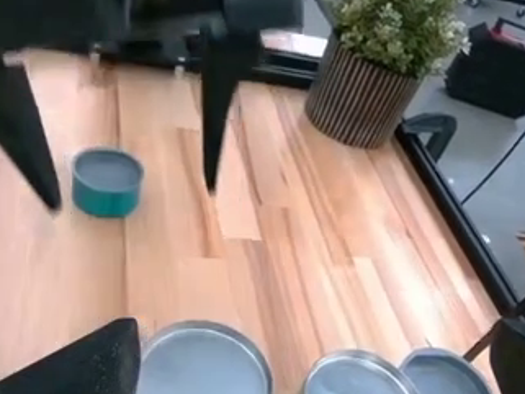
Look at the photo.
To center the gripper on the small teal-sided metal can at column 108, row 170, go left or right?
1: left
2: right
1

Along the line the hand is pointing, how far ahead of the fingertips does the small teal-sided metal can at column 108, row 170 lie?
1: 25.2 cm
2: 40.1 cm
2

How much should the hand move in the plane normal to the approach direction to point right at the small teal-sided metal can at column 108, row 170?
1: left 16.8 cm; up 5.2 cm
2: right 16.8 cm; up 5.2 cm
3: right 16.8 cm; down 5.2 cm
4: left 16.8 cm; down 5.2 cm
4

